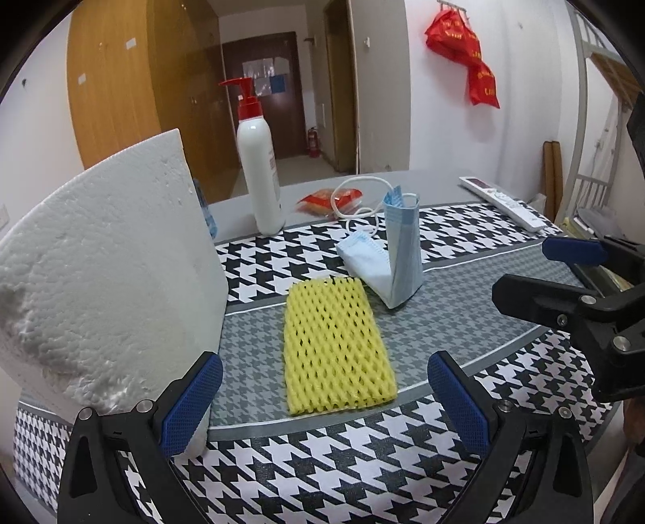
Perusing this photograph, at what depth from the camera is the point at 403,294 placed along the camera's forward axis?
190 millimetres

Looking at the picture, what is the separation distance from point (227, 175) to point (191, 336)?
105.77 inches

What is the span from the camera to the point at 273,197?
278 millimetres

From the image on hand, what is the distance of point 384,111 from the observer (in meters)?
1.250

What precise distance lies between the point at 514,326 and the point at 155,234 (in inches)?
10.92

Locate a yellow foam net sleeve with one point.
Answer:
(337,347)

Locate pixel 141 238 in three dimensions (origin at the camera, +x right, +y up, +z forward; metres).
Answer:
(-0.092, 0.021, 0.099)

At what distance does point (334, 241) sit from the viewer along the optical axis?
11.14 inches

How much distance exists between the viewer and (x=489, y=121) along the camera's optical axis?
40.97 inches

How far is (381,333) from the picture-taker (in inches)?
7.34

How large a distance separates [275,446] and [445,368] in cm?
11.1

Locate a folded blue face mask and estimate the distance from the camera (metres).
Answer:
[397,258], 0.167 metres

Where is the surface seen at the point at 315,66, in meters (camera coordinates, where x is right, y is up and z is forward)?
(-0.114, 2.718, 2.285)

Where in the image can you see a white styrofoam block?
[105, 274]

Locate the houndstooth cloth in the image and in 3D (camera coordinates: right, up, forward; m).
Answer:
[464,306], at (0.124, -0.024, 0.195)

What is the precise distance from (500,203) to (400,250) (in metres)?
0.295

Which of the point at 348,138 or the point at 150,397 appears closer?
the point at 150,397

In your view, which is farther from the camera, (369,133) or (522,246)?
(369,133)

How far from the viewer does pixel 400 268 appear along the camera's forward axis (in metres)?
0.173

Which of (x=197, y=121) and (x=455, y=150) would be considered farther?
(x=197, y=121)

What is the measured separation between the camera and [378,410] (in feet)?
0.464
